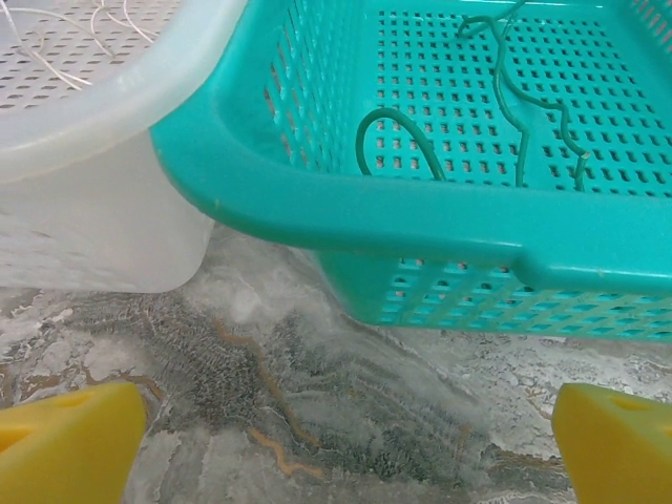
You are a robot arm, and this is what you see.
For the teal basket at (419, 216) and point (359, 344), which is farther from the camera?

point (359, 344)

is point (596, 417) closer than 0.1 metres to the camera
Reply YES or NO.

YES

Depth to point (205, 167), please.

0.064 metres

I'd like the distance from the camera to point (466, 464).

0.134 metres

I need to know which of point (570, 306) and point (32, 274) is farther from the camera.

point (32, 274)

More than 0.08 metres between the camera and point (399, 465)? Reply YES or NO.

YES

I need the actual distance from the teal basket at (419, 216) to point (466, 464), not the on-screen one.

0.110 metres

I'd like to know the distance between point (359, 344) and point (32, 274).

0.122 metres

